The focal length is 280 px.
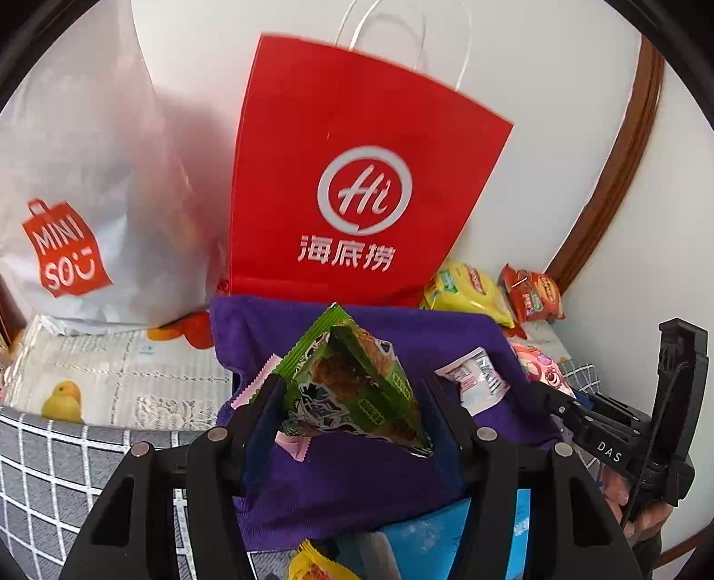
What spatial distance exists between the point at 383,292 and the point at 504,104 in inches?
13.28

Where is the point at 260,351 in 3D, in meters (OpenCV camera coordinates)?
(-0.089, 0.056, 0.241)

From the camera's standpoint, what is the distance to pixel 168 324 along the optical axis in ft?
0.80

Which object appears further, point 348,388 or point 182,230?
point 182,230

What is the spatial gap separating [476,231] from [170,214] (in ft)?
1.49

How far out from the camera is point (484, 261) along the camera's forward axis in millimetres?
509

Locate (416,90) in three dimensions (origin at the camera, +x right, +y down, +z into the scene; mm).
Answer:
(48, -160, 176)

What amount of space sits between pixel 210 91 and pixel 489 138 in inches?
11.27

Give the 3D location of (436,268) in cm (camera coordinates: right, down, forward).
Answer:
(9.1, -2.5, 31.0)

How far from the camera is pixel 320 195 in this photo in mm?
227

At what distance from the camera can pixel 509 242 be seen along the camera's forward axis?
0.50 metres

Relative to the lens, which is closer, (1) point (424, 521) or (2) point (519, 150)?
(1) point (424, 521)

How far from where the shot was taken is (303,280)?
0.28 m

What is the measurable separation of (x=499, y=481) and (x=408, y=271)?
26.3cm

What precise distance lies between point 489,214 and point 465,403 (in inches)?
12.95

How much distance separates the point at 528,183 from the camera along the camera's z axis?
40.9 cm

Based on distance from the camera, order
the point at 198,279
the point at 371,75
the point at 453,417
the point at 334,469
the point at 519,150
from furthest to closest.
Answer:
the point at 519,150 → the point at 198,279 → the point at 334,469 → the point at 371,75 → the point at 453,417

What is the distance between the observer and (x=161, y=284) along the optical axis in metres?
0.21

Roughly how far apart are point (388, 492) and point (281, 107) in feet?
1.00

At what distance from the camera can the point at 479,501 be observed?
4.6cm

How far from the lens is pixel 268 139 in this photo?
0.18m

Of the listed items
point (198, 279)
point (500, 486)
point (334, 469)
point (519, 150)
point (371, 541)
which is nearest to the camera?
point (500, 486)
